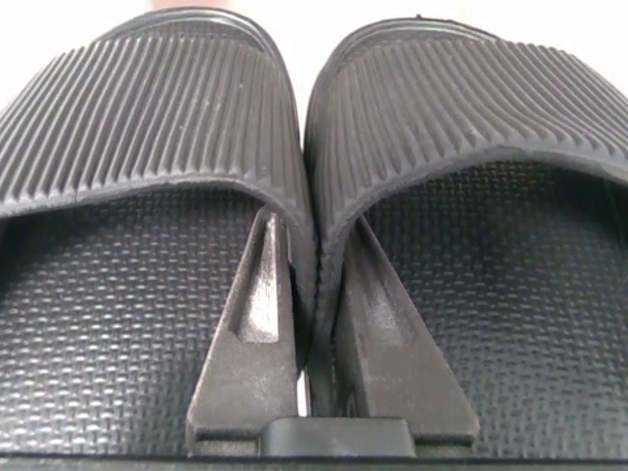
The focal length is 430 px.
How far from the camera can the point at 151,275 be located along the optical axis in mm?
117

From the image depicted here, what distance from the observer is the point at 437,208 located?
13.3cm

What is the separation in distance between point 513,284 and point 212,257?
0.089 meters

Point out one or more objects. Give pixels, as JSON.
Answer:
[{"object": "black slippers", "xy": [175, 131]}]

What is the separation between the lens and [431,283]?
0.128m

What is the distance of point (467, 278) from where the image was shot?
13.2cm

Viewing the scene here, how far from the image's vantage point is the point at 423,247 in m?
0.132

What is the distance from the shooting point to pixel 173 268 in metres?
0.118

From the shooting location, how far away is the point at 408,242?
131 millimetres

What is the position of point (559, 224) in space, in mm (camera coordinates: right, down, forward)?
(75, -3, 137)

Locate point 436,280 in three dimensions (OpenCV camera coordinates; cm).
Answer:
(3.6, 1.3, 12.9)

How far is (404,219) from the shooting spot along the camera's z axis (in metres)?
0.131
